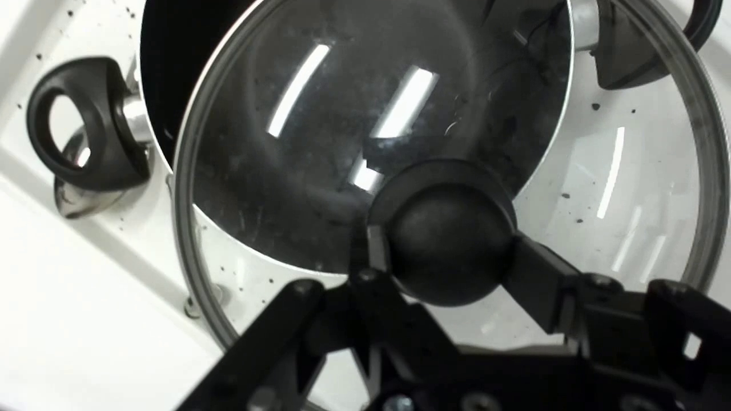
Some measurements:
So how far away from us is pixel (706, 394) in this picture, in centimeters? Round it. 10 centimeters
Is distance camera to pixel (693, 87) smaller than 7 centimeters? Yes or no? no
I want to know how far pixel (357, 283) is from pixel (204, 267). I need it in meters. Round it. 0.12 meters
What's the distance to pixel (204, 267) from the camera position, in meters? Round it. 0.21 meters
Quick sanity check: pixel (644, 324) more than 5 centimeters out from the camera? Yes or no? yes
